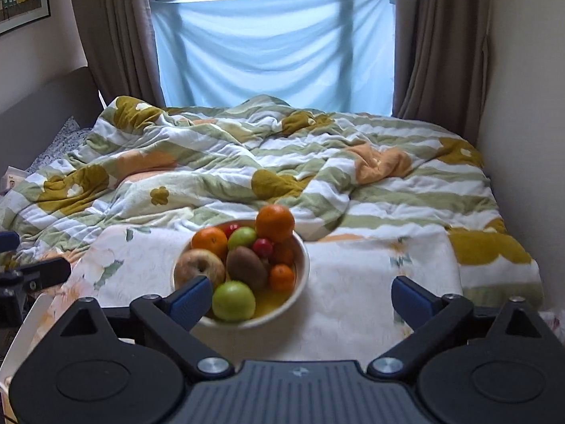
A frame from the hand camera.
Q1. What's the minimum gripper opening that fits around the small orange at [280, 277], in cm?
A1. 3 centimeters

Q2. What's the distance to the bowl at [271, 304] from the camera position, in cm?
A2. 38 centimeters

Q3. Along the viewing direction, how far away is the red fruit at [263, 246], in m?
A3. 0.39 meters

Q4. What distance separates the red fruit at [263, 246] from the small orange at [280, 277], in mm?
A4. 47 millimeters

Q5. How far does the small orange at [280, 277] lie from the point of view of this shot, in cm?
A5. 38 centimeters

